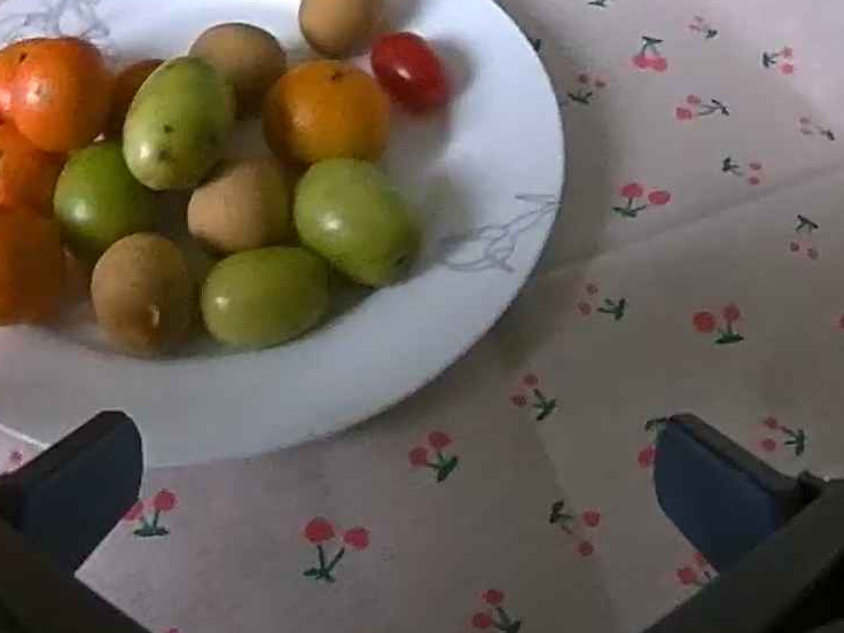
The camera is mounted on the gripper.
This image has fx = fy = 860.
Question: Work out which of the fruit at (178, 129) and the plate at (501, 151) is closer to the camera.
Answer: The fruit

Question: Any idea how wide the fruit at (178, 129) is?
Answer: 26 mm

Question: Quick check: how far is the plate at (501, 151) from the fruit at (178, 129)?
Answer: 89 mm

